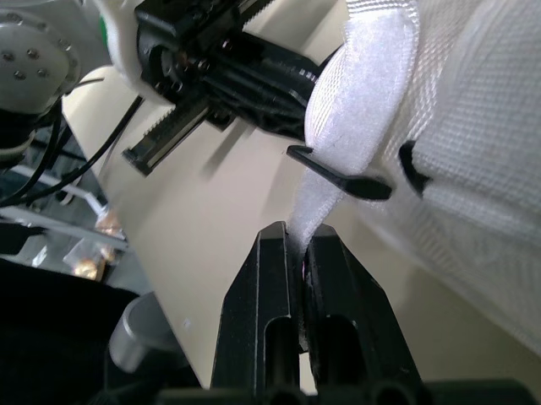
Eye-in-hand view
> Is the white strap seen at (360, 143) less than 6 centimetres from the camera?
no
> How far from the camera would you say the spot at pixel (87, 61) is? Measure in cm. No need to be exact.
approx. 18 centimetres
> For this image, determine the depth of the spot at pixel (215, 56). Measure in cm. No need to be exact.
approx. 14 centimetres
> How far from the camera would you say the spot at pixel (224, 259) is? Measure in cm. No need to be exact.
approx. 16 centimetres
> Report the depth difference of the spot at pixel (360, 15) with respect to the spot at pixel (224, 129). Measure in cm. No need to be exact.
approx. -11 centimetres
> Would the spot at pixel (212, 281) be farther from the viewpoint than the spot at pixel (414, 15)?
yes
